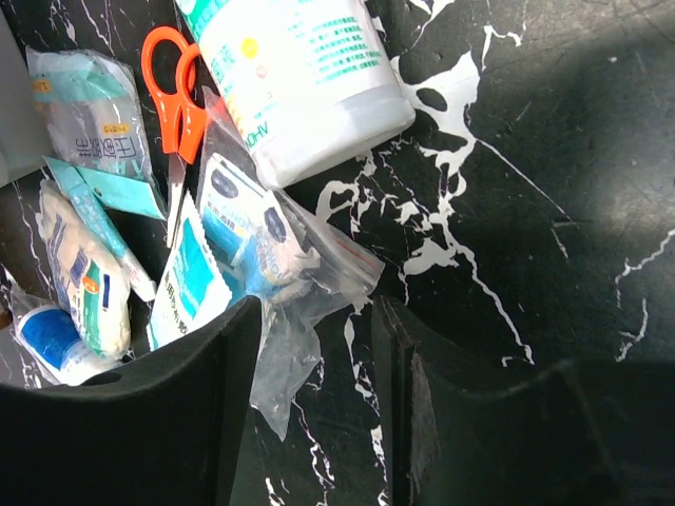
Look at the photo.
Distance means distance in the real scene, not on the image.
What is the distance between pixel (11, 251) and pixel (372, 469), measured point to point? Roughly 0.290 meters.
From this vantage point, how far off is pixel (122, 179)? Roughly 0.180 meters.
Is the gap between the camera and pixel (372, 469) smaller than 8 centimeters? No.
